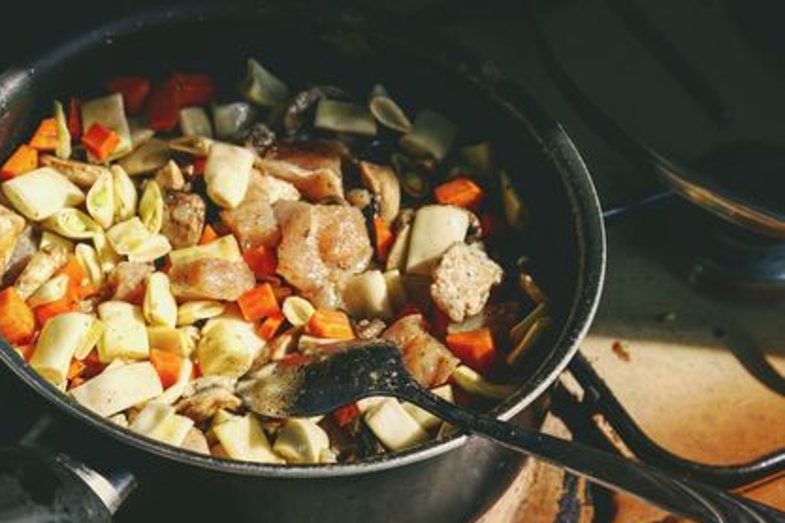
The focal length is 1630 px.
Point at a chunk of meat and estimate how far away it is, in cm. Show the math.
Location: (320, 249)
Edge pixels: (309, 204), (336, 307)
Size in pixels = √((336 − 309)² + (307 − 204)²) = 106 px
True size ≈ 3.8 cm
Depth = focal length × true size ÷ size in pixels = 1630 × 3.8 ÷ 106 = 58.4 cm
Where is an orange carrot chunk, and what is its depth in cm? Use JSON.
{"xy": [10, 316], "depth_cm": 55.0}
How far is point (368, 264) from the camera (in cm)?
59.9
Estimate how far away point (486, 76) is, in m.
0.600
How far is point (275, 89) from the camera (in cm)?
63.5
